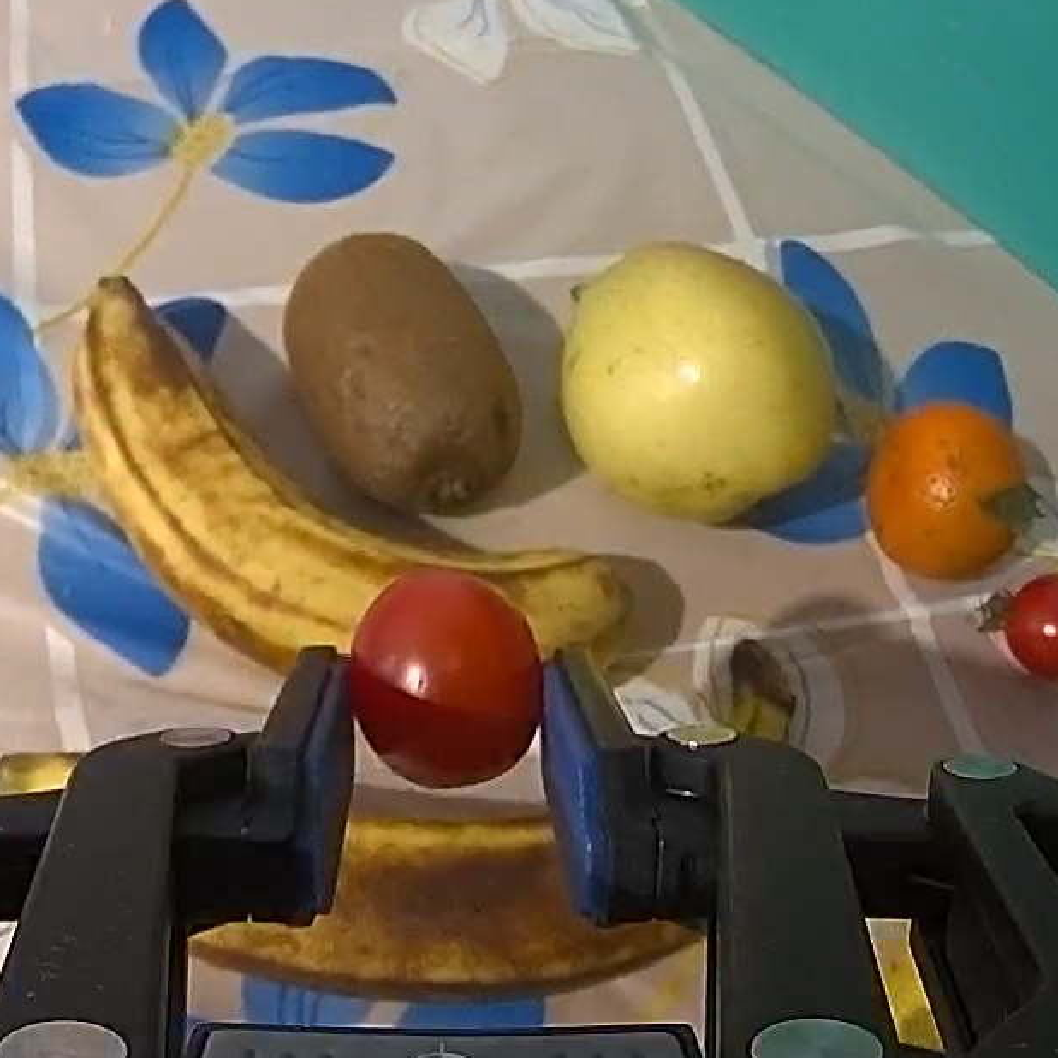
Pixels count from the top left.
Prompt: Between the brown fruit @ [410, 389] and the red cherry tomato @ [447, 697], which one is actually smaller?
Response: red cherry tomato

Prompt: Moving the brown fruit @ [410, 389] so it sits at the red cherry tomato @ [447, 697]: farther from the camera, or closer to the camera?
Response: closer

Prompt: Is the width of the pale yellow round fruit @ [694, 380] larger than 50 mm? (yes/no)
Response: yes

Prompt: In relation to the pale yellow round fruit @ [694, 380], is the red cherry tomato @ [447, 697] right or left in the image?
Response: left

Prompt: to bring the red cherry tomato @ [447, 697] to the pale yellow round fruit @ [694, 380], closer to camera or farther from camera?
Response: farther

